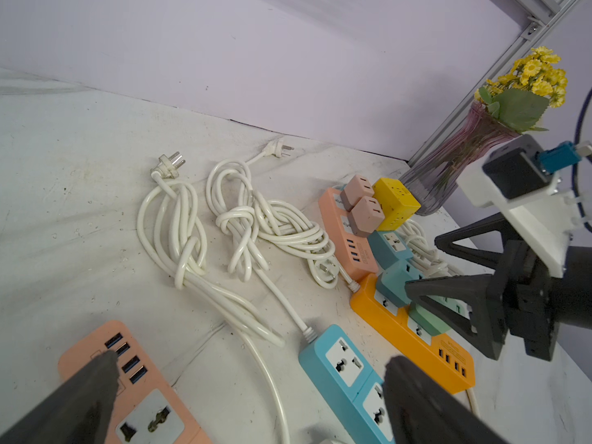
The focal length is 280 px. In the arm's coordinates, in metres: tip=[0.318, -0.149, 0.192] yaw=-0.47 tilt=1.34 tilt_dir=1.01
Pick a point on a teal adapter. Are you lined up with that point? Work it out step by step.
Teal adapter: at (347, 381)
Going straight down, the gripper lands: below the image
Gap right in the image ≈ 0.153 m
Gap up in the image ≈ 0.063 m
Image right, in the arm's axes = (cos(yaw), sin(yaw)) = (cos(-0.47), sin(-0.47)) = (0.892, -0.453)
Image up, in the arm's axes = (-sin(yaw), cos(yaw)) = (0.453, 0.892)
Move = gap right · image right + gap up · image up = 0.153 · (0.892, -0.453) + 0.063 · (0.453, 0.892) = (0.165, -0.013) m
New position = tip + move = (0.318, -0.149) + (0.165, -0.013) = (0.483, -0.162) m
Distance to move = √(0.165² + (-0.013)²) = 0.166 m
Lined up (within 0.02 m)? 0.166 ≥ 0.02, so no
